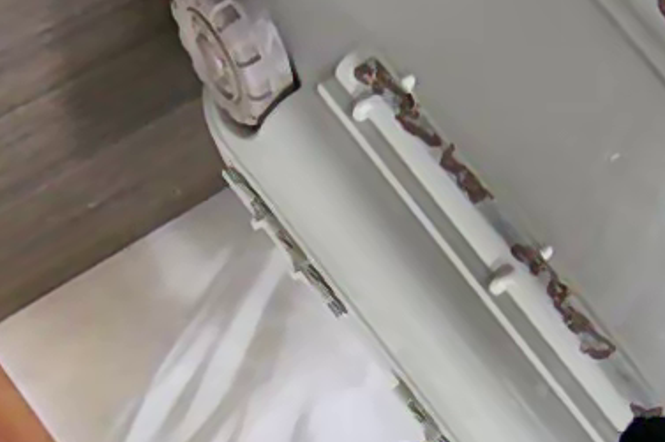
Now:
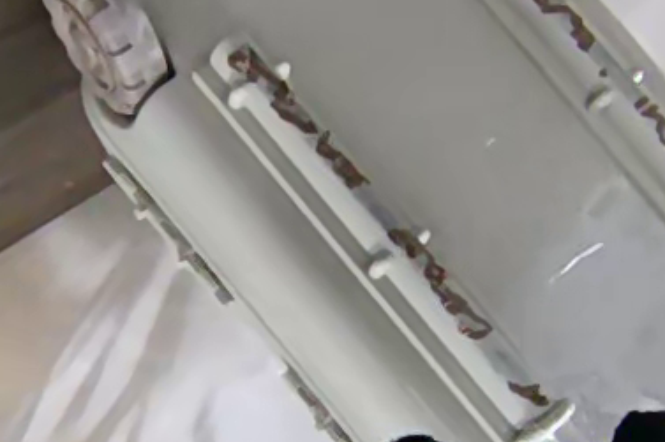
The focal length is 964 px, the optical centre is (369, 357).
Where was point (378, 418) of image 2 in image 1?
[488, 434]
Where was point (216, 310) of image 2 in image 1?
[322, 321]
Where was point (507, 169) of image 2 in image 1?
[633, 186]
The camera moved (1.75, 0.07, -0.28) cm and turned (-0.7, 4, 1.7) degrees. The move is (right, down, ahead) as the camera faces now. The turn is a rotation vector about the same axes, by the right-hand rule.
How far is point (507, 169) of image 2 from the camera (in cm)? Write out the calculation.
Same point in image 1: (633, 186)
Lens distortion: small
Without the rotation = (633, 186) rotated by (0.7, -4, -1.7) degrees = (557, 170)
Parallax in x = 557 − 507 = 50 px
Pixels from centre = 557 − 369 = 188 px
Depth = (focal length × move right − pixels from centre × move ahead) ÷ parallax = (964 × 1.75 − 188 × (-0.28)) ÷ 50 = (1687 − (-52.64)) ÷ 50 = 1739.64 ÷ 50 = 34.8 cm
